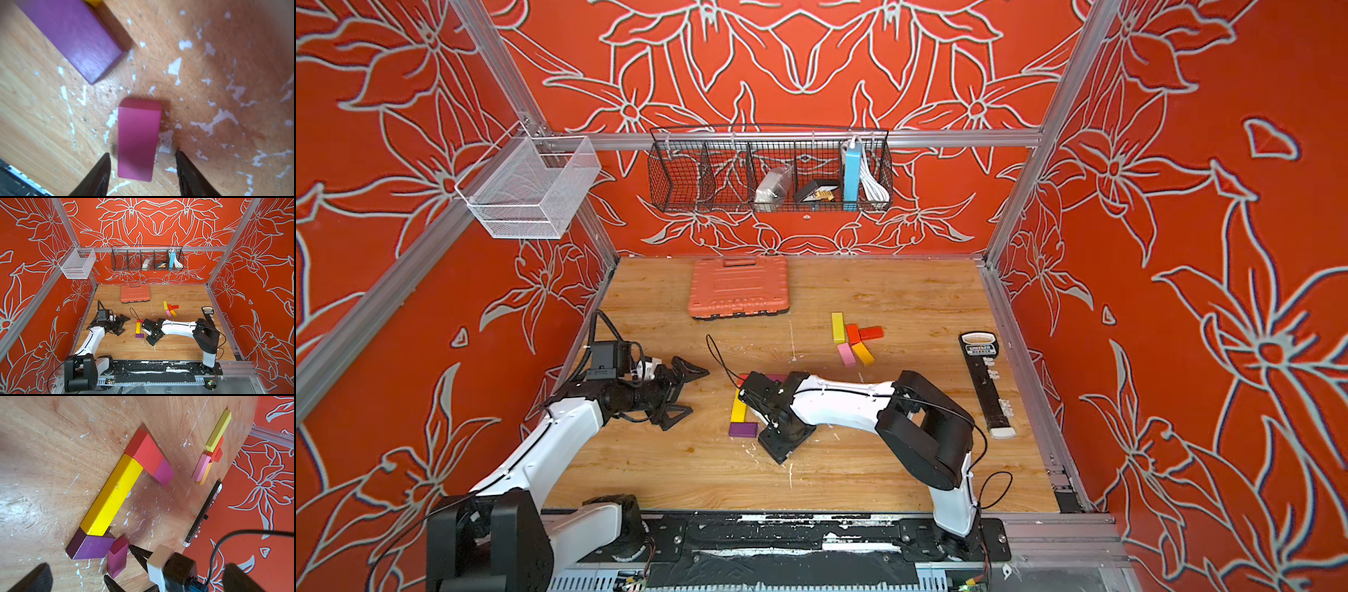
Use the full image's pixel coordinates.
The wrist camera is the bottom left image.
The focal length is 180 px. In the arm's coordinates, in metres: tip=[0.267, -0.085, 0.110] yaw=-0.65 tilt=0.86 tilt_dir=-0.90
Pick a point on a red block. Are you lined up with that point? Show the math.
Red block: pixel (147, 451)
Where the gripper would land if lowered vertically: (50, 489)
Offset right in the picture: about 0.106 m
Offset up in the picture: about -0.007 m (as if seen from straight overhead; perspective puts the point's pixel above the landing spot)
Picture right, in the arm's axes = (cos(yaw), sin(yaw)) = (cos(-0.65), sin(-0.65)) = (0.796, -0.605)
Picture up, in the arm's axes = (-sin(yaw), cos(yaw)) = (0.605, 0.796)
Move = offset right * picture right + offset up * picture up = 0.106 * (0.796, -0.605) + (-0.007) * (0.605, 0.796) = (0.080, -0.070) m
Goal = tip + move = (0.267, -0.085) + (0.080, -0.070) = (0.347, -0.155) m
Distance to move = sqrt(0.080^2 + (-0.070)^2) = 0.106 m
Lined up (within 0.02 m)? 0.106 >= 0.02, so no
